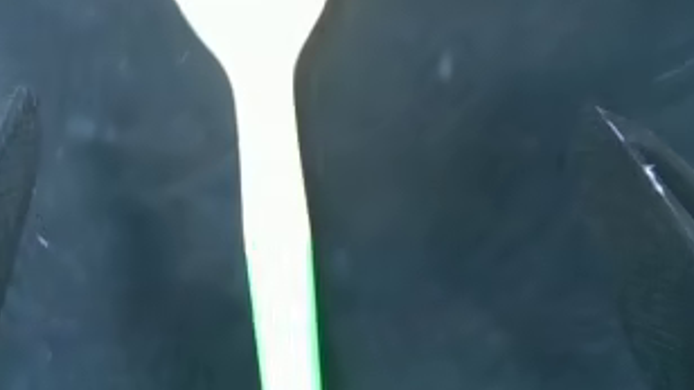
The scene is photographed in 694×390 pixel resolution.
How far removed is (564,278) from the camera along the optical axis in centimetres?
17.8

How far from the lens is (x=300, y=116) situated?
0.153m

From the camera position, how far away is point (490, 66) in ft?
0.502

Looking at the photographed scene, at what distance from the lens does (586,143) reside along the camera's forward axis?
0.417ft

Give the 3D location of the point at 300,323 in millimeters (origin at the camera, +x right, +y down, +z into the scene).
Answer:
(-11, 29, 168)

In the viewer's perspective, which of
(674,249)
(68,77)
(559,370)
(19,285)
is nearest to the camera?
(674,249)

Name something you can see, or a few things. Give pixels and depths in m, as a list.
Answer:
- spoon (264,152): 0.147 m

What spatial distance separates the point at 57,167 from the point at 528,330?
0.116 meters

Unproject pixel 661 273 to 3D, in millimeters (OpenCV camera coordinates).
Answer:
(41, 10, 105)

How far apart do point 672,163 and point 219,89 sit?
0.273 ft

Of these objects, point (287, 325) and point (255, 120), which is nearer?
point (255, 120)

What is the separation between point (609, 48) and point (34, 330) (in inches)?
5.60

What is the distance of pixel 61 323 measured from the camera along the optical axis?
0.168 m

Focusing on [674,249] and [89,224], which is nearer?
[674,249]

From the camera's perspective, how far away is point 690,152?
6.63 inches

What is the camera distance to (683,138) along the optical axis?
0.547 ft

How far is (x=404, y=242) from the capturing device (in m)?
0.169

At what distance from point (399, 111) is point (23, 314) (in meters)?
0.099
